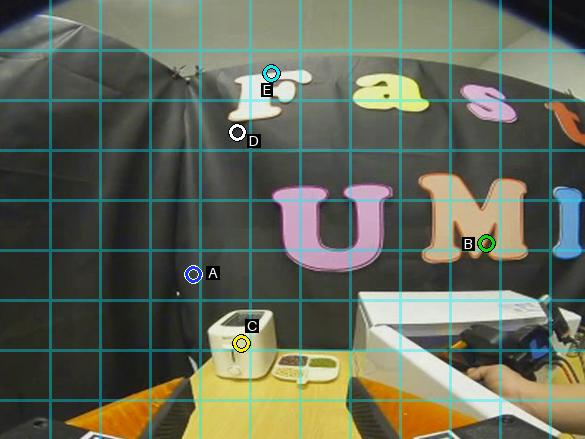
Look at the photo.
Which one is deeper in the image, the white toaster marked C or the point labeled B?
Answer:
The point labeled B is the farther one.
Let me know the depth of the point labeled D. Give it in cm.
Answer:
It's 84.6 cm away.
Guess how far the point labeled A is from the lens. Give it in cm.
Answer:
Close to 83.3 cm.
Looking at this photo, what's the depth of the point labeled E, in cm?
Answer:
Its depth is about 84.1 cm.
